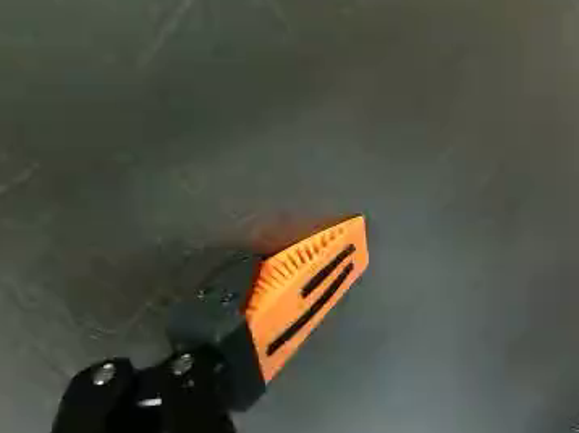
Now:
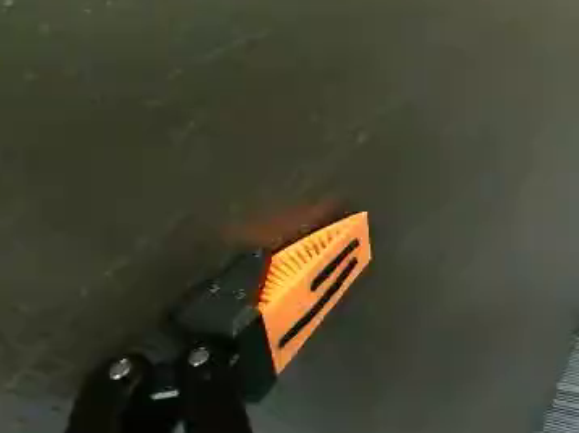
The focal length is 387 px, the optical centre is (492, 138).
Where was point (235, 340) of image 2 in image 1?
on the gripper
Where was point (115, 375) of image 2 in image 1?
on the gripper
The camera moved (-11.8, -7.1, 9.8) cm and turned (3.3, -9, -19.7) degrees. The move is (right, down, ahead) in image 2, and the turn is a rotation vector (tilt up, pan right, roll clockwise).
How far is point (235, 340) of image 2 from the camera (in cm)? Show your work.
Same point in image 1: it moves with the camera, so can't triangulate
Depth by eye ~ 11.0 cm
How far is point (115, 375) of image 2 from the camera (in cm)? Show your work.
Same point in image 1: it moves with the camera, so can't triangulate
Depth by eye ~ 10.0 cm
